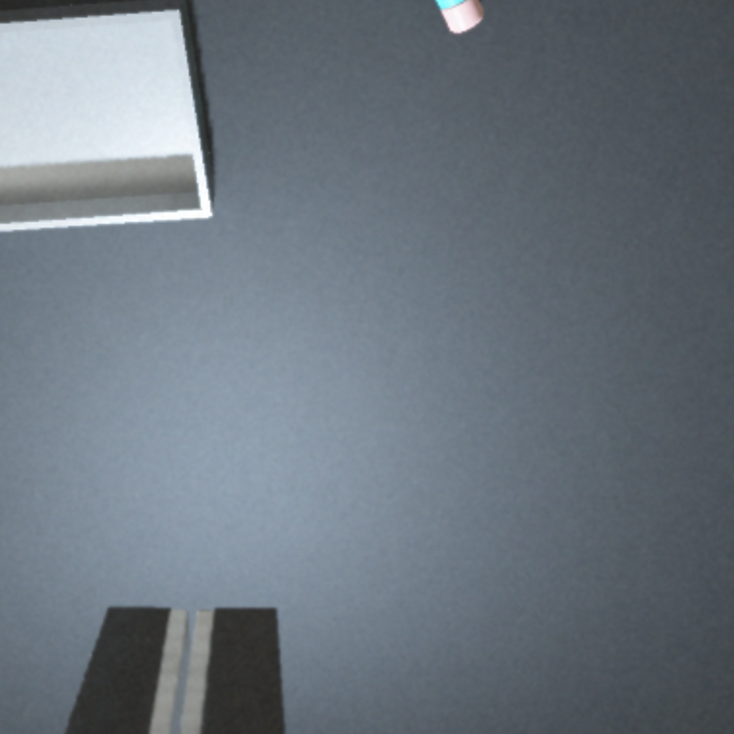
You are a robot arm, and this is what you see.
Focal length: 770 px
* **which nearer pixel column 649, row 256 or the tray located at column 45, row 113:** The tray located at column 45, row 113.
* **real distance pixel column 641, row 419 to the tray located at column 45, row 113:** 35.6 centimetres.
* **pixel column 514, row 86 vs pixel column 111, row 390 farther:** Pixel column 111, row 390.
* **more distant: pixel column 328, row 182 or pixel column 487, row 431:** Pixel column 487, row 431.
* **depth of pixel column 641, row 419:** 45.8 centimetres.
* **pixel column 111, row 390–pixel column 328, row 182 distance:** 17.0 centimetres.
